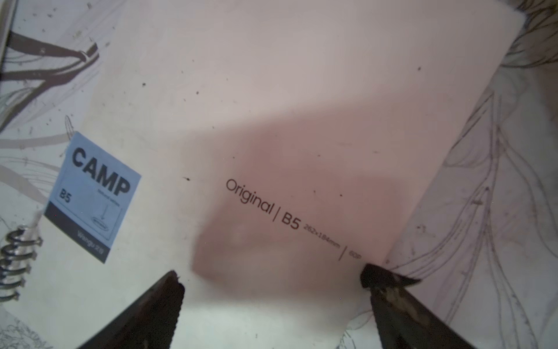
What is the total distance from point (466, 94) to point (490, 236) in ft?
0.205

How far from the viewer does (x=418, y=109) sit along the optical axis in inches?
3.71

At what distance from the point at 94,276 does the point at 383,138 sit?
186 mm

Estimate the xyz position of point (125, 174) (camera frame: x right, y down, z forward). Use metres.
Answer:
(-0.091, 0.002, 0.119)

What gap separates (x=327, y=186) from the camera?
0.102 metres

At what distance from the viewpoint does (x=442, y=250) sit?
94mm

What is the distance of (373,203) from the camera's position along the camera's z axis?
0.098 metres

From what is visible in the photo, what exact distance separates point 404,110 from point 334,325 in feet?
0.353

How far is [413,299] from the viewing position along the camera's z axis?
0.241 ft

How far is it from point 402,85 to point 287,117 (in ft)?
0.188

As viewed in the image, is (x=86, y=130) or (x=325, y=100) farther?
(x=86, y=130)

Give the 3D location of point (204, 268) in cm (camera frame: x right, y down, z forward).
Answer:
(-4.1, 5.2, 11.3)

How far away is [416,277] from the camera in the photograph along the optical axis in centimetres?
9.6

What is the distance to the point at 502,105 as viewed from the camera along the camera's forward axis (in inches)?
3.49

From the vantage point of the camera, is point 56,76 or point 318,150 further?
point 56,76

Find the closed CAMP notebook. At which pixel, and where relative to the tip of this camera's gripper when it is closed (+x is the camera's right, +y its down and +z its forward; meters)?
[272, 121], offset (-0.002, -0.076, 0.010)

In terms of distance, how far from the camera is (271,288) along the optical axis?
108 millimetres
